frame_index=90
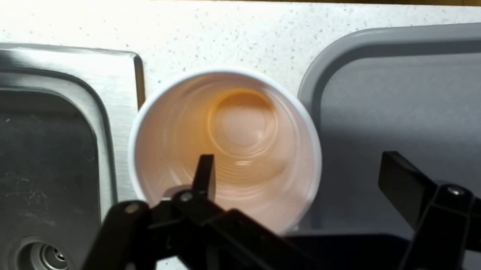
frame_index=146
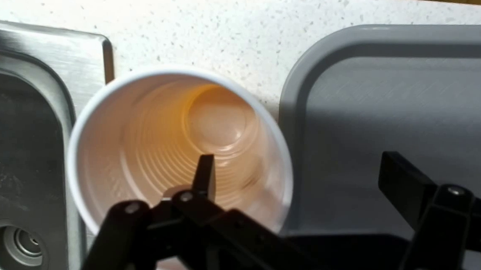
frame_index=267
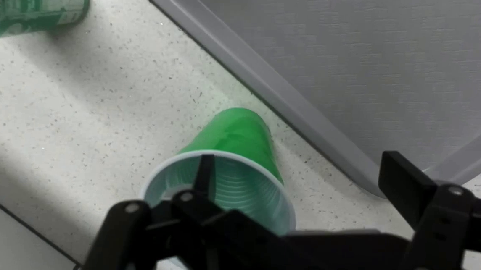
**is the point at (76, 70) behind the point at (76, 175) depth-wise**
no

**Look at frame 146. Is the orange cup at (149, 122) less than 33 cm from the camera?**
yes

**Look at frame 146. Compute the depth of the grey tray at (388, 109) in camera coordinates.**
It's roughly 22.3 cm from the lens.

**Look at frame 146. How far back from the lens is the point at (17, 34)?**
Estimated at 23.5 cm.

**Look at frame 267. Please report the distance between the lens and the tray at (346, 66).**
Around 24.6 cm.

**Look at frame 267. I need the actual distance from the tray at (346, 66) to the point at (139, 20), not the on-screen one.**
I'd say 17.3 cm.

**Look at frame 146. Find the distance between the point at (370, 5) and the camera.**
About 20.8 cm from the camera.

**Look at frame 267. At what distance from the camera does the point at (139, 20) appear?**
Roughly 25.2 cm from the viewpoint.

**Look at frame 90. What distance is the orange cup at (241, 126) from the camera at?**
Approximately 26.1 cm.

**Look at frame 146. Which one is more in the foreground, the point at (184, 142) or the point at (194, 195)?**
That's the point at (194, 195).

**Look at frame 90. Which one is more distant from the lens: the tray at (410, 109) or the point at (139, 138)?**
I'd go with the tray at (410, 109).

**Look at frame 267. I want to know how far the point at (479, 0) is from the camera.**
About 21.6 cm.

